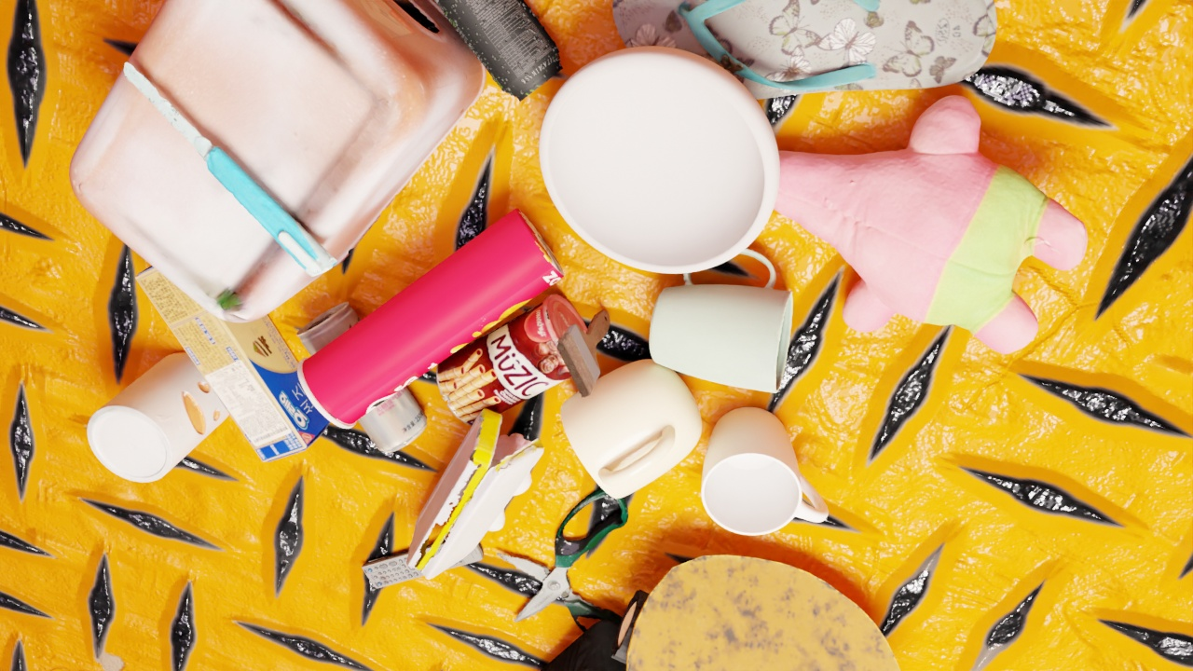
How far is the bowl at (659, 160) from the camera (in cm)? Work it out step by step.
Opposite edges: (538, 155), (778, 155)
Actual span ~ 17.8 cm
Apparent span = 778 - 538 = 240 px
Focal length ~ 860 px
Depth = focal length * actual span / apparent span = 860 * 17.8 / 240 = 63.8 cm
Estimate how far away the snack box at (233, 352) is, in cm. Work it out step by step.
Opposite edges: (152, 267), (283, 457)
Actual span ~ 21.1 cm
Apparent span = sqrt((283 - 152)**2 + (457 - 267)**2) = 231 px
Depth = focal length * actual span / apparent span = 860 * 21.1 / 231 = 78.6 cm
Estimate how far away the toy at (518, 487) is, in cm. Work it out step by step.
Opposite edges: (507, 434), (455, 534)
Actual span ~ 10.6 cm
Apparent span = sqrt((507 - 455)**2 + (534 - 434)**2) = 113 px
Depth = focal length * actual span / apparent span = 860 * 10.6 / 113 = 80.7 cm
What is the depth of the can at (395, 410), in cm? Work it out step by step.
Opposite edges: (319, 315), (411, 443)
Actual span ~ 14.3 cm
Apparent span = sqrt((411 - 319)**2 + (443 - 315)**2) = 158 px
Depth = focal length * actual span / apparent span = 860 * 14.3 / 158 = 77.8 cm
